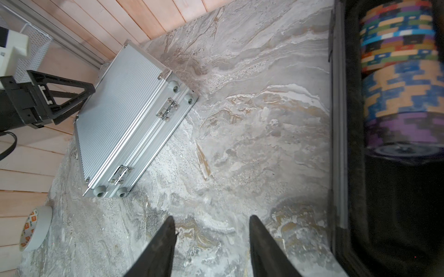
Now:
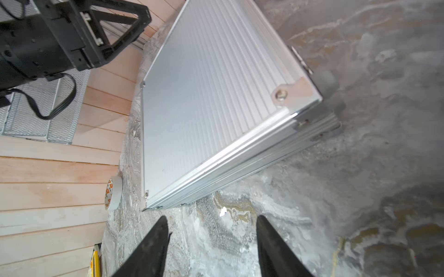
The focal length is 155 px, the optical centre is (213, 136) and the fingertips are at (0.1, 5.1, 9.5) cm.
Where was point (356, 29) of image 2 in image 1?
[261, 103]
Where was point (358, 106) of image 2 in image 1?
[261, 150]
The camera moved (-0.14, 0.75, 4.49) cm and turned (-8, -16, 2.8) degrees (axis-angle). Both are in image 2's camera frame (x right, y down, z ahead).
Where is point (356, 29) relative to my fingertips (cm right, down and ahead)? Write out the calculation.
Same point in image 1: (261, 103)
Lens distortion: small
Without the rotation = (261, 103) rotated by (8, 16, -2.8) degrees = (316, 69)
Shift in x = 316 - 356 = -40 px
Pixels from centre = 316 - 213 = 103 px
Depth = (focal length * move right - pixels from centre * move ahead) / shift = (155 * (-0.14) - 103 * 4.49) / (-40) = (-21.7 - 462.47) / (-40) = -484.17 / (-40) = 12.1 cm
Right of the camera ~ 11.2 cm
Down from the camera ~ -7.8 cm
From the fingertips = (right, down, depth) - fingertips = (11.2, -7.8, 12.1) - (0.1, 5.1, 9.5) = (11.1, -12.9, 2.6) cm
Would the fingertips close on that exact spot? no
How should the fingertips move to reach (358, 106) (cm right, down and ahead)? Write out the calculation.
Same point in image 1: (261, 150)
Lens distortion: small
Without the rotation = (261, 150) rotated by (8, 16, -2.8) degrees = (315, 125)
Shift in x = 315 - 358 = -43 px
Pixels from centre = 315 - 213 = 102 px
Depth = (focal length * move right - pixels from centre * move ahead) / shift = (155 * (-0.14) - 102 * 4.49) / (-43) = (-21.7 - 457.98) / (-43) = -479.68 / (-43) = 11.2 cm
Right of the camera ~ 10.5 cm
Down from the camera ~ -2.0 cm
From the fingertips = (right, down, depth) - fingertips = (10.5, -2.0, 11.2) - (0.1, 5.1, 9.5) = (10.4, -7.1, 1.7) cm
Would the fingertips close on that exact spot? no
